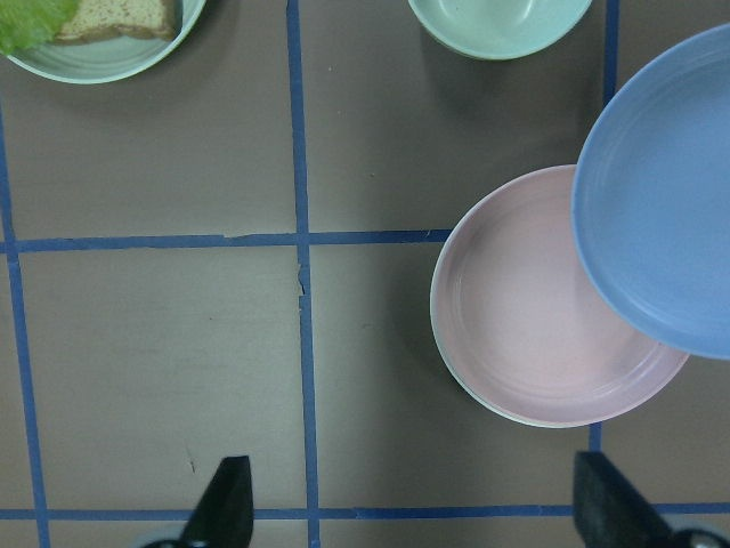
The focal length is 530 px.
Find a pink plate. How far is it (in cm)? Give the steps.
Position in the image: (528, 337)
Endpoints: (474, 206), (602, 419)
Apparent size = √((602 - 474)² + (419 - 206)²) = 249 px
Real size ≈ 19.9 cm
Depth = focal length · real size / apparent size = 530 · 19.9 / 249 = 42.4 cm
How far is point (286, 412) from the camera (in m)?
0.448
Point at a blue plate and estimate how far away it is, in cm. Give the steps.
Position in the image: (650, 206)
Endpoints: (650, 63), (650, 336)
Apparent size = 336 - 63 = 273 px
Real size ≈ 17.4 cm
Depth = focal length · real size / apparent size = 530 · 17.4 / 273 = 33.8 cm
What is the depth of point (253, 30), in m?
0.407
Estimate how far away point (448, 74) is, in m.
0.409
